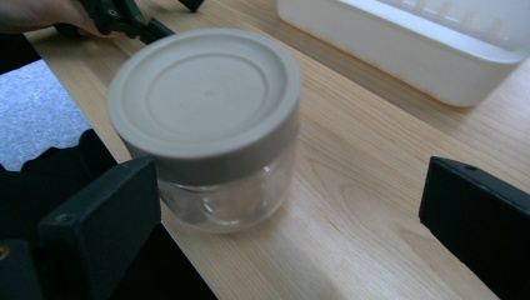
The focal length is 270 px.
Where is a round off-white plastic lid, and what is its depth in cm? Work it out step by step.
Location: (205, 90)
Endpoints: (108, 106), (296, 106)
Apparent span = 296 - 108 = 188 px
True span ≈ 7.5 cm
Depth = focal length * true span / apparent span = 270 * 7.5 / 188 = 10.8 cm
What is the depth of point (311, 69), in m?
0.25
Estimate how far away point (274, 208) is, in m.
0.17
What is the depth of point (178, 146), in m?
0.10
